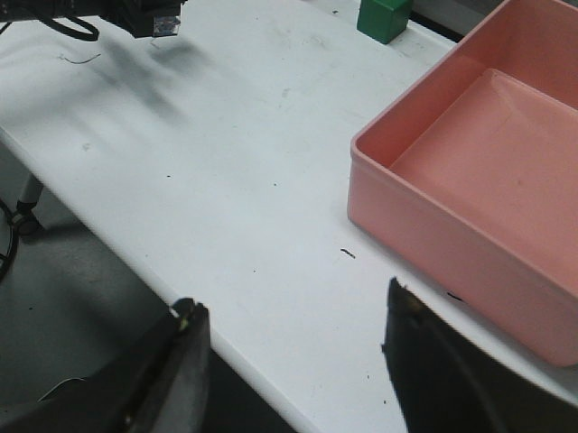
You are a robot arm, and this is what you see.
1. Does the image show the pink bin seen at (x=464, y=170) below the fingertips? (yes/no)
No.
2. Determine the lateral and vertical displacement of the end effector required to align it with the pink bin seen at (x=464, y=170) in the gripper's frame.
17.7 cm to the right, 5.6 cm down.
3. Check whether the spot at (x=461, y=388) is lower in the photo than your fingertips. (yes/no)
Yes.
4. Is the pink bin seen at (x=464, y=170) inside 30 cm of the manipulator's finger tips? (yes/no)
No.
